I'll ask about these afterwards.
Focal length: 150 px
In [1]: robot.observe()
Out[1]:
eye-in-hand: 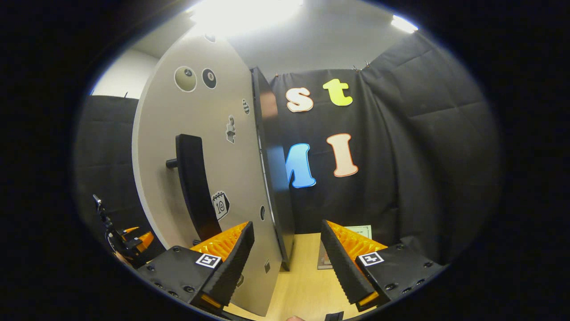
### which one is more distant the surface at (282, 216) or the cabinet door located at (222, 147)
surface at (282, 216)

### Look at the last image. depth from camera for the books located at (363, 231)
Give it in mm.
487

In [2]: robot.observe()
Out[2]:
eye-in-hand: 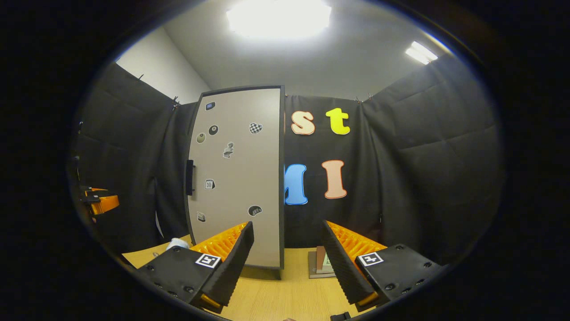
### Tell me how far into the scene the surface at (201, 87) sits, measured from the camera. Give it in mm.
2215

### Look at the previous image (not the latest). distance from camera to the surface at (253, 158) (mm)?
337

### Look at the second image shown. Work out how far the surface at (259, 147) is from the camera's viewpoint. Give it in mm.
428

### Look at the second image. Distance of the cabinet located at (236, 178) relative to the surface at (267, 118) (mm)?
240

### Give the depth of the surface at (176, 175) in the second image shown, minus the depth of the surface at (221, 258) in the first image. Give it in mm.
859

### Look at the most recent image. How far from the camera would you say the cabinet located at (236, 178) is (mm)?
421

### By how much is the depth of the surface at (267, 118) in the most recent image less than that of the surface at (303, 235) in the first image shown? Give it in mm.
312

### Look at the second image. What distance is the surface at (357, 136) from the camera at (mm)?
1004

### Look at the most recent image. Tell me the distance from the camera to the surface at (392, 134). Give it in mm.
687

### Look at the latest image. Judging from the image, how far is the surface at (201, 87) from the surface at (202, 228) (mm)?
3161

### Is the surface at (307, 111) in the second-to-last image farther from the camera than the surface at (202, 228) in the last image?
Yes

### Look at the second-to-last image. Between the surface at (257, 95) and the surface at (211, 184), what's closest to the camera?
surface at (211, 184)

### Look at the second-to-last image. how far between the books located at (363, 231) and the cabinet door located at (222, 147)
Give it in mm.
634

